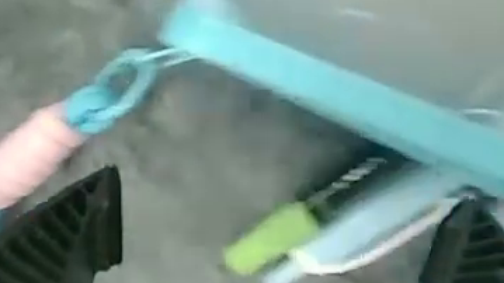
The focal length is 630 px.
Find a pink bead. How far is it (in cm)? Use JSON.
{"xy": [30, 153], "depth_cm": 17.3}
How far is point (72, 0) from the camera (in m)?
0.17
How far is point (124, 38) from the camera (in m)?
0.17
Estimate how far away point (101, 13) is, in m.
0.17
